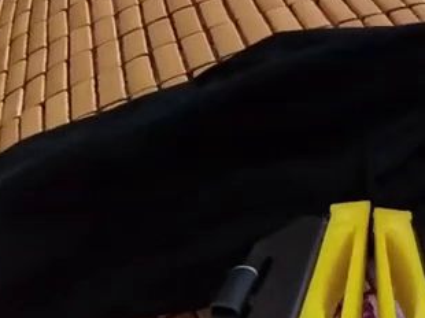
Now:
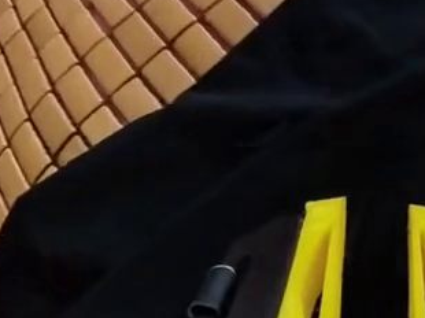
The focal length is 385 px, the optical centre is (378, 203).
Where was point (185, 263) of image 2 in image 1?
[371, 188]
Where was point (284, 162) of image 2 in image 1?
out of view
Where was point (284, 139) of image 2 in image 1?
out of view
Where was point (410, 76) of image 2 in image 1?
out of view
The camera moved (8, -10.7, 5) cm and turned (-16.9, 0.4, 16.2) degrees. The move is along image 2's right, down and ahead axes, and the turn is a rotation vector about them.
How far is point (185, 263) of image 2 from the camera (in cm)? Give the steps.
Same point in image 1: (371, 188)
Lens distortion: too large to triangulate
Estimated depth: about 18.1 cm
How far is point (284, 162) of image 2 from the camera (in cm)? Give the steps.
Same point in image 1: out of view, so can't triangulate
Estimated depth: about 19.2 cm
